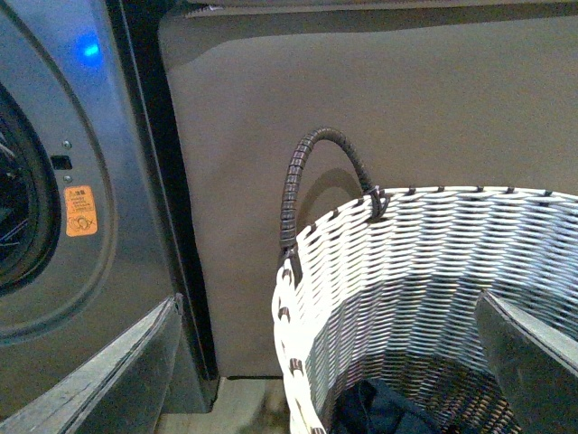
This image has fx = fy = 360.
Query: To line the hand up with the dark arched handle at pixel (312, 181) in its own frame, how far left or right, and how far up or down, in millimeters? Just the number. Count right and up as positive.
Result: 16, -88
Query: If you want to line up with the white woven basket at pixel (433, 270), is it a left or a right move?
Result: right
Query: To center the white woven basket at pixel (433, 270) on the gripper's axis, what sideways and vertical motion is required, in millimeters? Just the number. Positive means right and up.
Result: 165, -200
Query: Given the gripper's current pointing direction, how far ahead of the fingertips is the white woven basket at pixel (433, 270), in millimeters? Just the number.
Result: 272
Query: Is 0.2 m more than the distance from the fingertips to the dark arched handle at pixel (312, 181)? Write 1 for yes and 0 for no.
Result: 0
